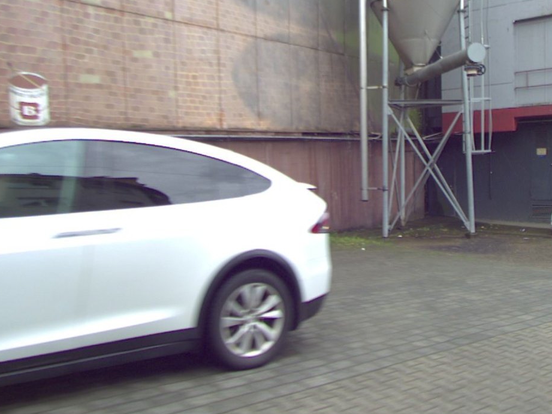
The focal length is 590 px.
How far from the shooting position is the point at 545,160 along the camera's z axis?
18510 mm

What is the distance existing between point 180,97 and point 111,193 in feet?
31.2

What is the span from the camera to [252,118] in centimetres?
1466

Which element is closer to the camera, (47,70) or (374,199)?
(47,70)

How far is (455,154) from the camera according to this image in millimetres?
20596

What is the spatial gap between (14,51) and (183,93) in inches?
143

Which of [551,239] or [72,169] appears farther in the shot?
[551,239]

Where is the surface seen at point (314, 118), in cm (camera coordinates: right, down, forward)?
(110, -236, 1642)

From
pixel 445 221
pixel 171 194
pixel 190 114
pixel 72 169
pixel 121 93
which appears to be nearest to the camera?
pixel 72 169

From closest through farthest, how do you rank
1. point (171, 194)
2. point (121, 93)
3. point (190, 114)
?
point (171, 194) → point (121, 93) → point (190, 114)

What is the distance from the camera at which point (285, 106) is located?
15546 millimetres

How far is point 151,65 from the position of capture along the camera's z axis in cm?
1249

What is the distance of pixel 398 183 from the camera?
19.4m

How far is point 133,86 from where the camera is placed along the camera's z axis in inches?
479

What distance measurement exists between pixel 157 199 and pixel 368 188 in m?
12.4

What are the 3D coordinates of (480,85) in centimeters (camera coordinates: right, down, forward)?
(661, -377, 1877)

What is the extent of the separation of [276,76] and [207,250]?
11.6m

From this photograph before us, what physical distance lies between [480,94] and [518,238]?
19.3 feet

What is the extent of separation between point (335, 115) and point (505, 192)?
6750mm

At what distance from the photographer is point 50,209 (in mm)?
3546

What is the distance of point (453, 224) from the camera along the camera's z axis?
18.3m

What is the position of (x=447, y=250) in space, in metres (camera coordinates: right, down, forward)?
(3.59, 0.88, 12.25)

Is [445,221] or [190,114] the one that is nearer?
[190,114]
